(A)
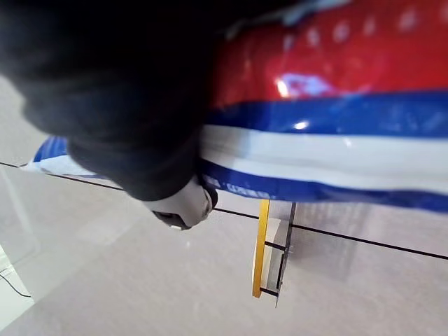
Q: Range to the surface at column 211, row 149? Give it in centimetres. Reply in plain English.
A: 7.8 centimetres.
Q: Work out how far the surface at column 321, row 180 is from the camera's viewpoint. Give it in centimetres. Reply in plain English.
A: Maybe 6.4 centimetres.
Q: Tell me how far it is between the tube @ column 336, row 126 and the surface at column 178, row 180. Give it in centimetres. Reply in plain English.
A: It's about 5.4 centimetres.
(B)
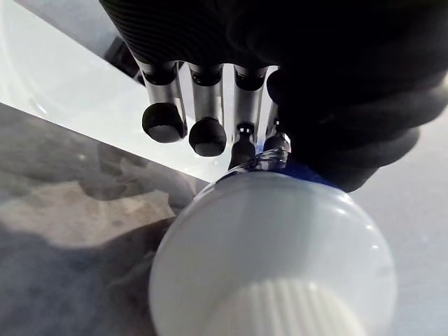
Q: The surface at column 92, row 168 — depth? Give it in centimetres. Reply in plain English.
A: I'd estimate 9.9 centimetres.
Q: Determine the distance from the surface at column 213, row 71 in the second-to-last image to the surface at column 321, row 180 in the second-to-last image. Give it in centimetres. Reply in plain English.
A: Roughly 4.6 centimetres in a straight line.
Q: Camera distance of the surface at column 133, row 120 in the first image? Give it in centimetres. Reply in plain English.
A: Estimated at 5.5 centimetres.
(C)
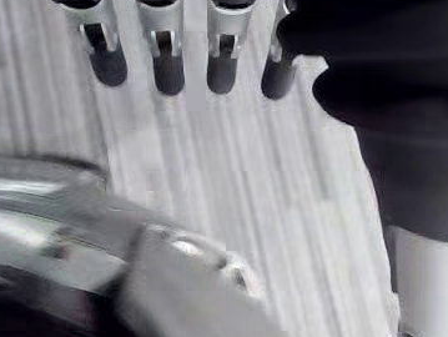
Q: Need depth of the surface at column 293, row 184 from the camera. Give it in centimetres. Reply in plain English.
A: Somewhere near 63.2 centimetres.
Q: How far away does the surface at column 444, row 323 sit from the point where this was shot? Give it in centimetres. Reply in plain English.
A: 12.2 centimetres from the camera.
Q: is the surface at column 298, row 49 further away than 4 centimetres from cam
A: Yes.
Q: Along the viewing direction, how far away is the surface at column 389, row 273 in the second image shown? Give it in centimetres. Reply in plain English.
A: Looks like 6.2 centimetres.
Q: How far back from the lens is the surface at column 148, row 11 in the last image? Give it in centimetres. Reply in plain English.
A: It's roughly 16.5 centimetres from the lens.
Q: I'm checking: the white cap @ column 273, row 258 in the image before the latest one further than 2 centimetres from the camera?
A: Yes.
